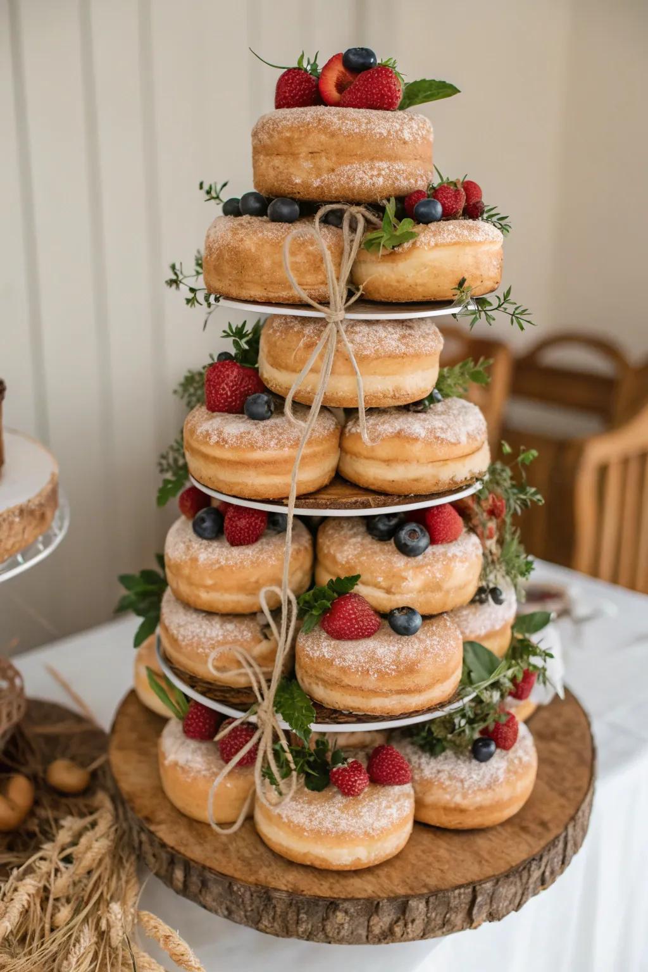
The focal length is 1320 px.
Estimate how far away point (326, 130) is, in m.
0.642
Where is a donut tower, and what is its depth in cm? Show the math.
Pixel: (343, 502)
Endpoints: (337, 864), (355, 48)
Size in the image = sqrt((355 - 337)^2 + (864 - 48)^2) = 816 px
Physical size: about 42.0 cm
Depth = focal length * physical size / size in the image = 1320 * 42.0 / 816 = 67.9 cm
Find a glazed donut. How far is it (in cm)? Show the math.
Pixel: (373, 352)
Endpoints: (259, 355), (437, 364)
Size in the image = sqrt((437 - 259)^2 + (364 - 355)^2) = 178 px
Physical size: about 9.1 cm
Depth = focal length * physical size / size in the image = 1320 * 9.1 / 178 = 67.5 cm
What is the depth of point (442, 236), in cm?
64.9
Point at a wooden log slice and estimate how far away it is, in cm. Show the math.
Pixel: (381, 890)
Endpoints: (140, 852), (579, 844)
Size in the image = sqrt((579 - 140)^2 + (852 - 844)^2) = 439 px
Physical size: about 22.5 cm
Depth = focal length * physical size / size in the image = 1320 * 22.5 / 439 = 67.7 cm
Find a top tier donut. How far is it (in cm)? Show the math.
Pixel: (341, 154)
Endpoints: (252, 154), (430, 154)
Size in the image = 430 - 252 = 178 px
Physical size: about 8.8 cm
Depth = focal length * physical size / size in the image = 1320 * 8.8 / 178 = 65.3 cm
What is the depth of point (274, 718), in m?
0.671
